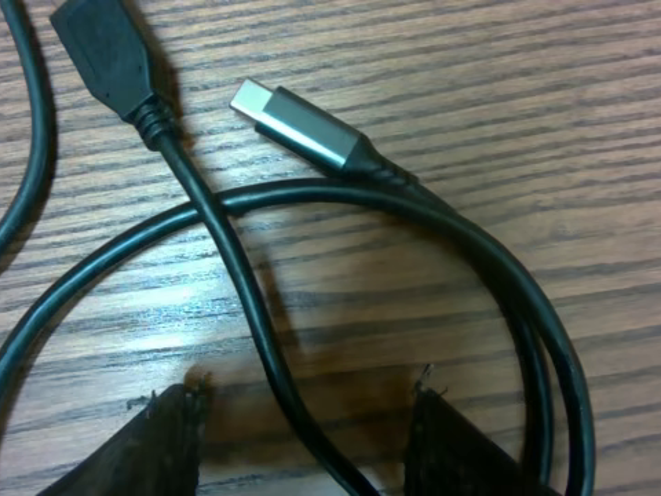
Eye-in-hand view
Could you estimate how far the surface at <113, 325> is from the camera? 97 millimeters
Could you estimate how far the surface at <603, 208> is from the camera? 103 millimeters
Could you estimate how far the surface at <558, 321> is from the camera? 96 millimeters
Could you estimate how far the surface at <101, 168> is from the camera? 97 millimeters
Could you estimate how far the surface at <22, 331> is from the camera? 93 millimeters
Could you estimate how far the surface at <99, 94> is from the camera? 90 millimeters
